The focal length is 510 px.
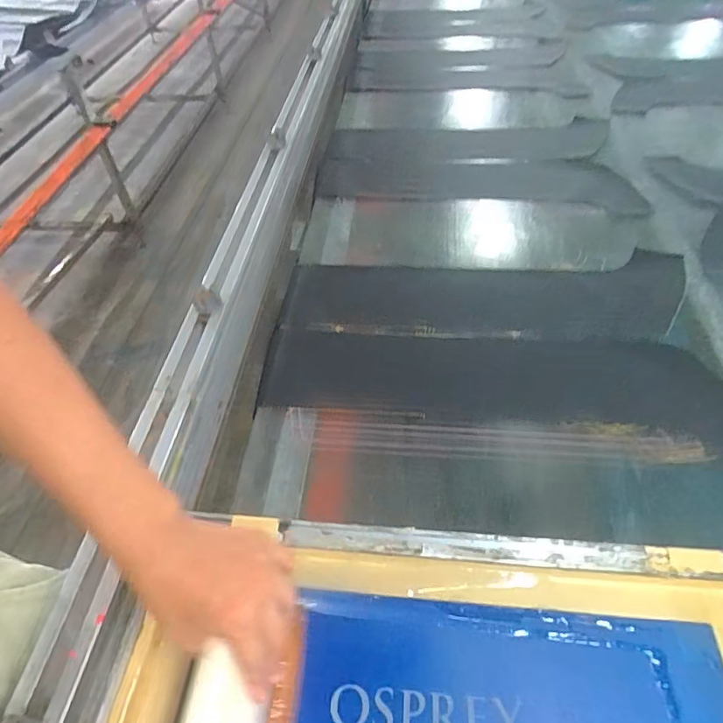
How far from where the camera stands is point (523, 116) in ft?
3.539

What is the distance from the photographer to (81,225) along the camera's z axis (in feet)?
5.993

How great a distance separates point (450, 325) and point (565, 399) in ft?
0.577

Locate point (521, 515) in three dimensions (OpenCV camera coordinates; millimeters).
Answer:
(164, 159, 522)

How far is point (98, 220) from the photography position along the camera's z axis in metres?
1.876

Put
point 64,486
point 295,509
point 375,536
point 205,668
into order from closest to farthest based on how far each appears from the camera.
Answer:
point 64,486 < point 205,668 < point 375,536 < point 295,509

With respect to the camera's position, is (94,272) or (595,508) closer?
(595,508)

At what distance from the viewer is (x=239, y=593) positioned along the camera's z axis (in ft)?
1.124

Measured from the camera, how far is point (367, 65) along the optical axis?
4.189 ft

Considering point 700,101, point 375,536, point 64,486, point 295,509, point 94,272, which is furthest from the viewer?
point 94,272

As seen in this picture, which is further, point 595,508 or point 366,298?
point 366,298

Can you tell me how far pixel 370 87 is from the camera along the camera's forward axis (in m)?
1.203

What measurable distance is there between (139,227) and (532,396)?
173.7 cm

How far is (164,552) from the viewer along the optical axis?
34.9 centimetres

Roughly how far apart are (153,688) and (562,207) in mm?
831

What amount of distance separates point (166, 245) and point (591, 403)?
168.5cm

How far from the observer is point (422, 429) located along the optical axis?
0.584 metres

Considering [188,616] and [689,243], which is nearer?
[188,616]

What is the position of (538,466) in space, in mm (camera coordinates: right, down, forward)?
(191, 114, 547)

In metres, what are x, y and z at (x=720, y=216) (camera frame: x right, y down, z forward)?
(0.557, -0.225, 0.788)

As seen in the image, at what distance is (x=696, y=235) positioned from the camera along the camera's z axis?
2.533ft

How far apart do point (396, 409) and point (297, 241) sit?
47.7cm

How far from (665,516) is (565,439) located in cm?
11.6
